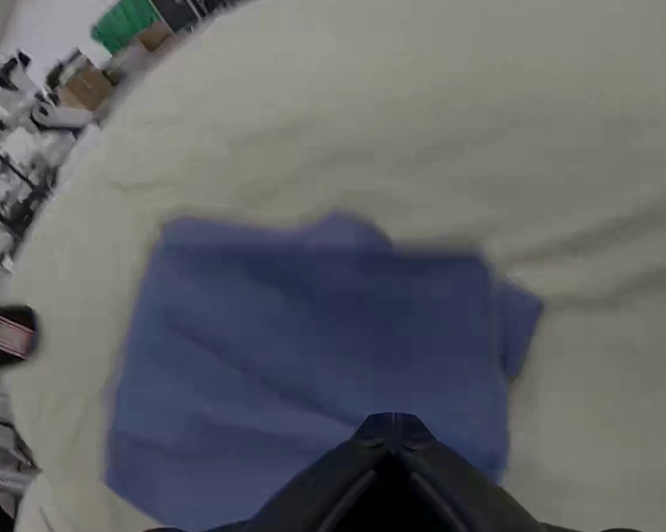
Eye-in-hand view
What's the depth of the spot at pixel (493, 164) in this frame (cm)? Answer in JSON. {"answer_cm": 19.8}
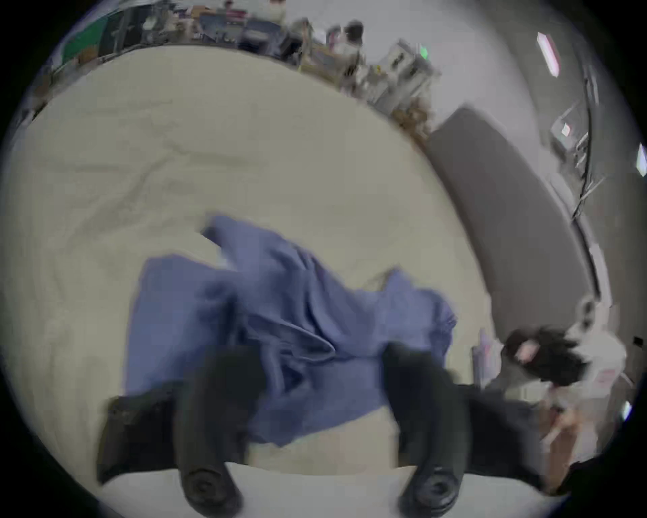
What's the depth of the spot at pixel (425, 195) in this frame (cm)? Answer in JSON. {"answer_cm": 65.5}
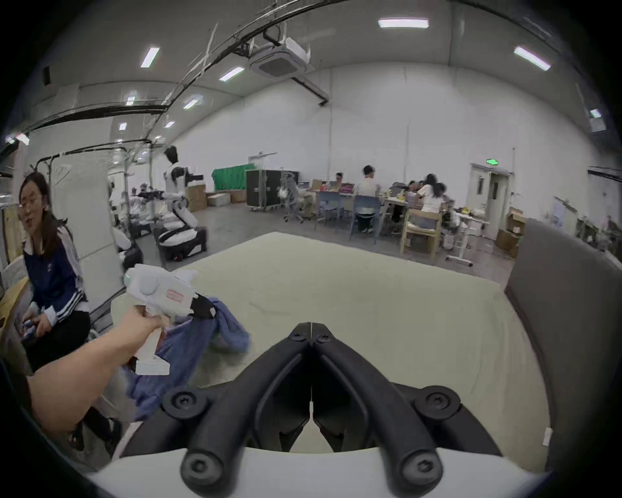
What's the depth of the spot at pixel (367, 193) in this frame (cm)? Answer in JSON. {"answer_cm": 282.7}
